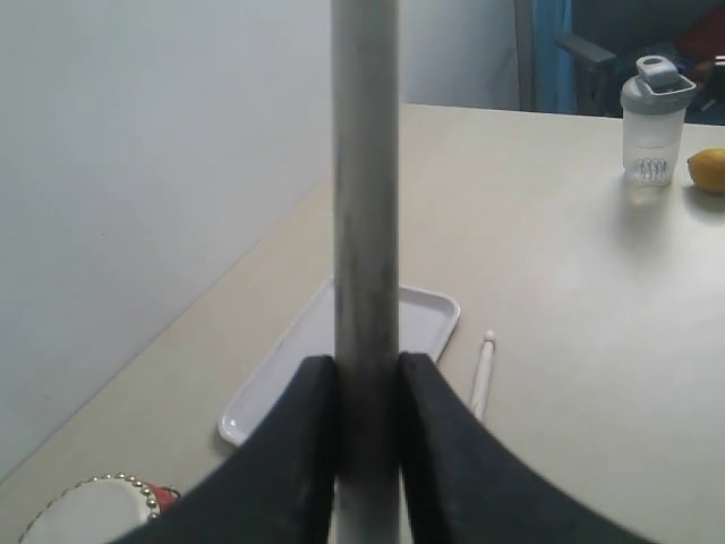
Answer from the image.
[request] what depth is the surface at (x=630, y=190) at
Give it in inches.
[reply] 29.5 in
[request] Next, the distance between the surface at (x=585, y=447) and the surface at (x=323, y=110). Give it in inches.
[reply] 24.8 in
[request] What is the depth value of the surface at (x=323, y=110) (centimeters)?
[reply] 91.2 cm
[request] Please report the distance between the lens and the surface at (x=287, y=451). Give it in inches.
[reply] 3.1 in
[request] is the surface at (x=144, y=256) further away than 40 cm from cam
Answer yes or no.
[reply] Yes
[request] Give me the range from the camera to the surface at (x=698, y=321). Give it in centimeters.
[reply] 57.1 cm
